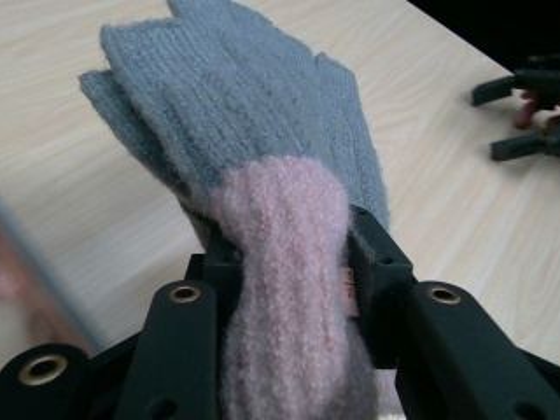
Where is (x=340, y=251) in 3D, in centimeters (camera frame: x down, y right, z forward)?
(1.0, 1.4, 9.0)

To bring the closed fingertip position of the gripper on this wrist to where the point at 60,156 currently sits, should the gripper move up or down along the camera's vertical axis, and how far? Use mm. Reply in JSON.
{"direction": "up", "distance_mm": 44}

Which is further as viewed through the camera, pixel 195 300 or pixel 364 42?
pixel 364 42

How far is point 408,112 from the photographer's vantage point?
0.398 m

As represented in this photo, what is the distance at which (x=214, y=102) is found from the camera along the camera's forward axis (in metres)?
0.106

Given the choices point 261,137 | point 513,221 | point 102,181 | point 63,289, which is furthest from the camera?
point 513,221

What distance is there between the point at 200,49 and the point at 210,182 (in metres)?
0.054

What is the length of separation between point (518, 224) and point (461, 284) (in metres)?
0.106

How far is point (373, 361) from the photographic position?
0.083 meters

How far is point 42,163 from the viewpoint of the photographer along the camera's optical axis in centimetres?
24.2

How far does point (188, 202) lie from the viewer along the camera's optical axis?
0.105 metres

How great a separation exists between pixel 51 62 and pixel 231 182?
0.285 m

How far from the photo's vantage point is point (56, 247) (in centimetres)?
21.7

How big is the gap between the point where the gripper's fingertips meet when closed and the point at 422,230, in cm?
23.0

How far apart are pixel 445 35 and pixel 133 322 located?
0.520 meters

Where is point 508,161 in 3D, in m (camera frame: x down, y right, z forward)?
(-0.049, 0.234, 0.402)

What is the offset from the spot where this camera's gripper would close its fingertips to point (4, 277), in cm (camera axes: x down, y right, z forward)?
(2.7, -14.4, 7.1)

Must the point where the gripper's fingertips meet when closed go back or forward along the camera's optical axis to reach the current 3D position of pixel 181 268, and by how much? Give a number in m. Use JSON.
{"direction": "forward", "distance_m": 0.120}

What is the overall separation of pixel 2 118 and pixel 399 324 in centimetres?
29.0

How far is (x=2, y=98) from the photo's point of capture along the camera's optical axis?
10.18 inches

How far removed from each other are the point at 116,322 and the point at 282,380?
6.62 inches

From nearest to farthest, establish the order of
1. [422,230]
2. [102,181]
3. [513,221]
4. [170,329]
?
[170,329] → [102,181] → [422,230] → [513,221]

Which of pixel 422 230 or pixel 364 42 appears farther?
pixel 364 42

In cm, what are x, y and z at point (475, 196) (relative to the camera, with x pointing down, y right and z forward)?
(-1.2, 17.8, 35.7)

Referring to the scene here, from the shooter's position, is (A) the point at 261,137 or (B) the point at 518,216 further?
(B) the point at 518,216

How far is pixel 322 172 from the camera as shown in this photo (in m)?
0.103

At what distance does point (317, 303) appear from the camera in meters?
0.078
